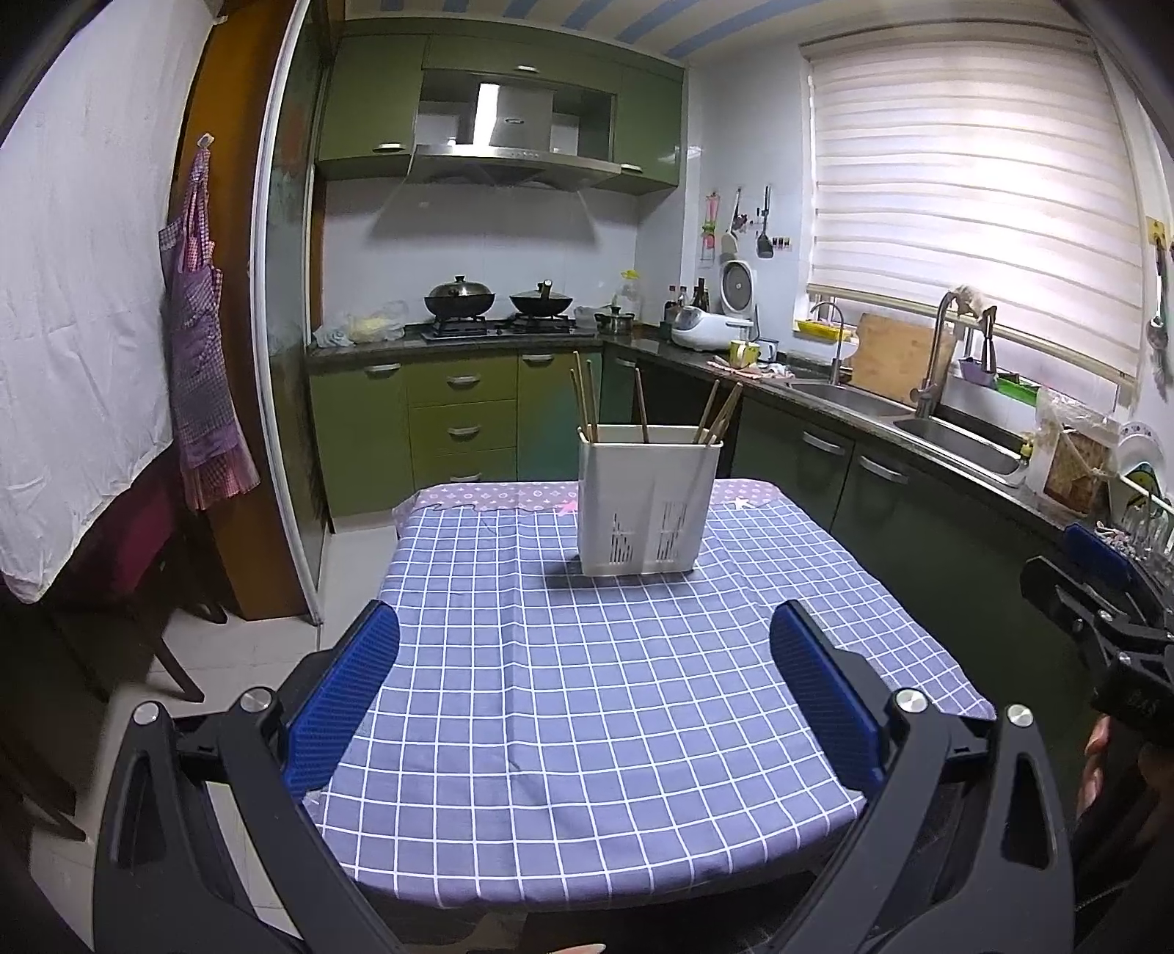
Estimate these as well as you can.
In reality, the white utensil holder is 14.1 cm wide.
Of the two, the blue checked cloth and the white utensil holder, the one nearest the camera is the blue checked cloth.
